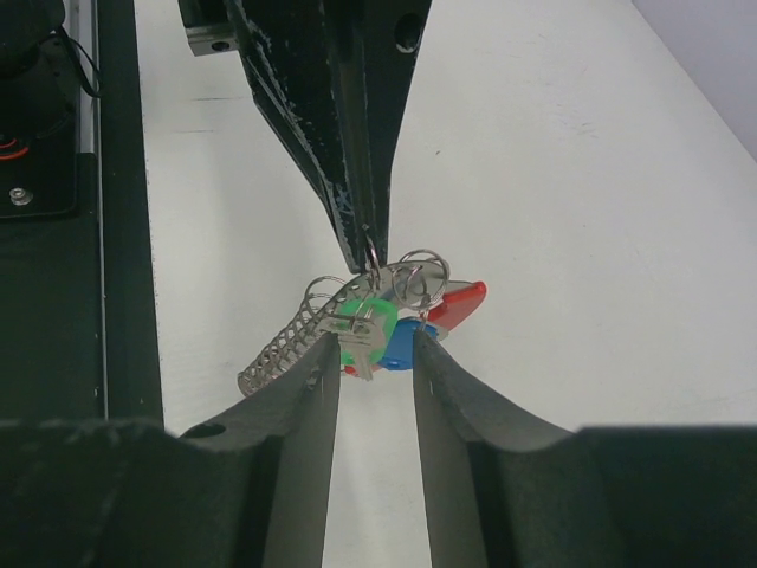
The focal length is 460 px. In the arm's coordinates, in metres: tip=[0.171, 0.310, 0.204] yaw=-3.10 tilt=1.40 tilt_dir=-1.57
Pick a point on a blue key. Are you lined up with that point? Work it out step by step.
Blue key: at (403, 330)
Where the gripper would land if lowered vertically: (319, 451)
Gap right in the picture ≈ 0.017 m
Gap up in the picture ≈ 0.019 m
Picture right, in the arm's axes = (cos(yaw), sin(yaw)) = (cos(-3.10), sin(-3.10)) = (-0.999, -0.042)
Picture up, in the arm's axes = (-sin(yaw), cos(yaw)) = (0.042, -0.999)
Move = gap right × picture right + gap up × picture up = 0.017 × (-0.999, -0.042) + 0.019 × (0.042, -0.999) = (-0.016, -0.020) m
New position = tip + move = (0.171, 0.310) + (-0.016, -0.020) = (0.155, 0.290) m
Distance to move = √((-0.016)² + (-0.020)²) = 0.026 m
Lined up (within 0.02 m)? 0.026 ≥ 0.02, so no
